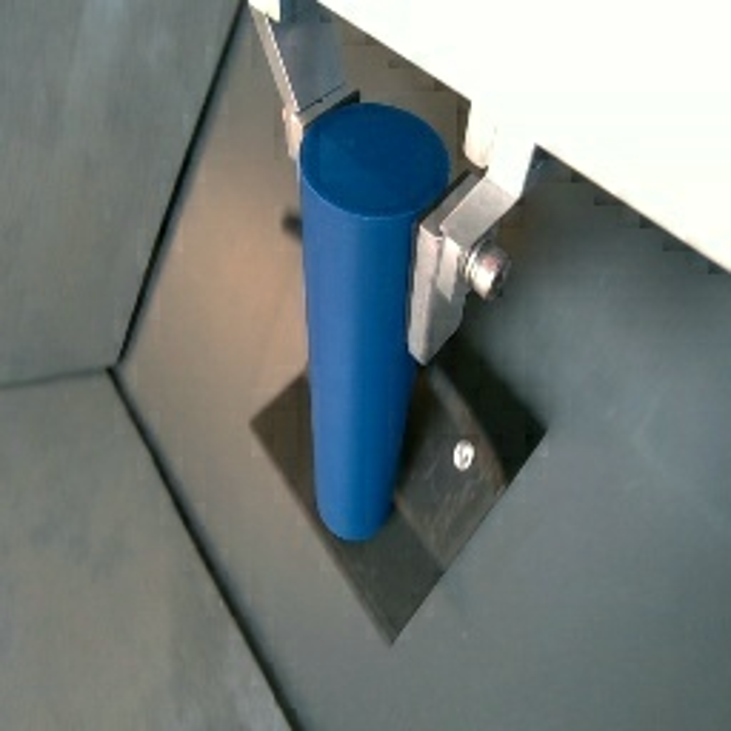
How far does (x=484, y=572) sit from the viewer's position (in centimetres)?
22.9

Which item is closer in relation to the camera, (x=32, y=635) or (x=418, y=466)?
(x=418, y=466)

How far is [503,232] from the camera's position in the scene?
0.703 ft

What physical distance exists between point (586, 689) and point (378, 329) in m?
0.174

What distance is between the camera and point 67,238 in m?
0.338

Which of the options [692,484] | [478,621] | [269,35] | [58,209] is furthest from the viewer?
[58,209]

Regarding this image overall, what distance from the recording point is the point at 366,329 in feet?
0.437

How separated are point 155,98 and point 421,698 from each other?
1.094 ft

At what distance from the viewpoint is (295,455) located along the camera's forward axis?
0.253 metres

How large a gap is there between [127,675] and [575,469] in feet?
1.005

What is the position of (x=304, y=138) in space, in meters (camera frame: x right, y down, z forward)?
(-0.015, -0.048, 0.124)

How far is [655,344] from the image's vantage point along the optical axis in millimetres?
184

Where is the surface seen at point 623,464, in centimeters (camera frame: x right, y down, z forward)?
(11.6, 3.2, 19.3)

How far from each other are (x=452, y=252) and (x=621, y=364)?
5.11 inches

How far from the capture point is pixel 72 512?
0.348 metres

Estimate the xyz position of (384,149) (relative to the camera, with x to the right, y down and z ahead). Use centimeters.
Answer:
(0.7, -4.4, 12.2)

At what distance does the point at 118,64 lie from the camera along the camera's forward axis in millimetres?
292

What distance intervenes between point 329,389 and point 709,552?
16.2cm

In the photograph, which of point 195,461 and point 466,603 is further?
point 195,461

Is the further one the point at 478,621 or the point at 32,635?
the point at 32,635

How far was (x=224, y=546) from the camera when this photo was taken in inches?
13.13

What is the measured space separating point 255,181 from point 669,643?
28.9cm

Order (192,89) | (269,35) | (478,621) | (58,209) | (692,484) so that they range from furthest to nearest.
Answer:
(58,209) > (192,89) > (478,621) > (692,484) > (269,35)
